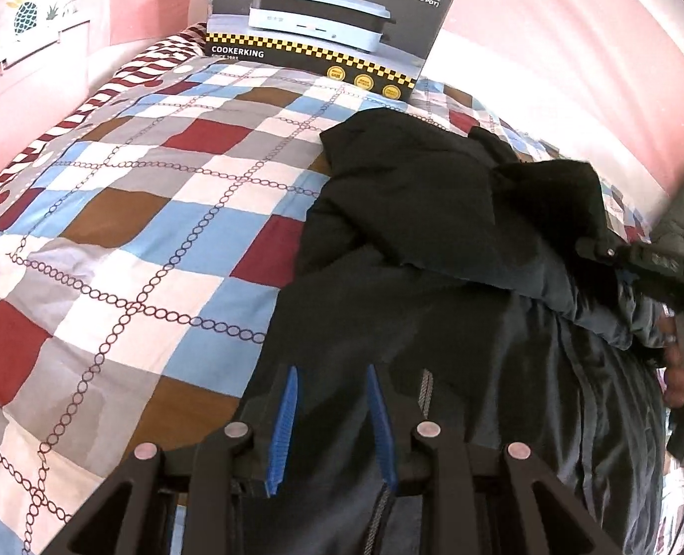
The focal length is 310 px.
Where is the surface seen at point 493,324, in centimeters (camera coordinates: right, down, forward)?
(10.7, 3.2, 19.7)

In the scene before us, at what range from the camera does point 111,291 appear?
0.162 m

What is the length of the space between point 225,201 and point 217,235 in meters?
0.041

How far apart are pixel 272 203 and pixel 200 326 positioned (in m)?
0.127

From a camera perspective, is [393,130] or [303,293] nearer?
[303,293]

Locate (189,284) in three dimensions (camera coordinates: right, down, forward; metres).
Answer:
(-0.101, 0.004, 0.186)

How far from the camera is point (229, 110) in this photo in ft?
1.104

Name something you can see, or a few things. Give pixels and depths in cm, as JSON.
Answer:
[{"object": "black coat", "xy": [434, 298], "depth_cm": 19.5}, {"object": "checked bed", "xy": [146, 229], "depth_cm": 20.0}]

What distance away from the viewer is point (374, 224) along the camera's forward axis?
20.9 centimetres

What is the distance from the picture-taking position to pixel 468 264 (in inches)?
8.33

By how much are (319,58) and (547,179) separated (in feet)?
1.473

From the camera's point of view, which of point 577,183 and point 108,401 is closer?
point 108,401

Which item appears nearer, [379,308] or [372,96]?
[379,308]

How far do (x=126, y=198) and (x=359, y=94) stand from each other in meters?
0.402

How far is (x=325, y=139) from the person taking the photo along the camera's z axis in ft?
1.033

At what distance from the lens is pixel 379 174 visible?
235 millimetres

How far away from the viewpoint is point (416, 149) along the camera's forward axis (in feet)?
0.852

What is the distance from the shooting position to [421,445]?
6.9 cm
